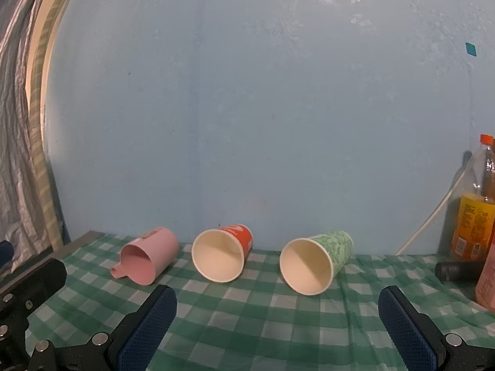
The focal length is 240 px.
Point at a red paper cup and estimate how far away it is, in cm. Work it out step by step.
Location: (221, 252)
Endpoints: (218, 228), (228, 282)
Size in pixels = √((228 - 218)² + (282 - 228)²) = 55 px
Real size ≈ 8.6 cm
Distance = focal length · real size / size in pixels = 240 · 8.6 / 55 = 37.5 cm
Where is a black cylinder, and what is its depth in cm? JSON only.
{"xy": [458, 271], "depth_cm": 33.4}
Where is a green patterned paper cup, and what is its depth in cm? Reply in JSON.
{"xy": [314, 264], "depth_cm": 37.1}
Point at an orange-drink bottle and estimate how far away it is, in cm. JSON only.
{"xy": [477, 208], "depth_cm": 32.7}
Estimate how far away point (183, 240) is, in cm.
49.4
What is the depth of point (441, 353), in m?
0.054
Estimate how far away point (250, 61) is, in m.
0.364
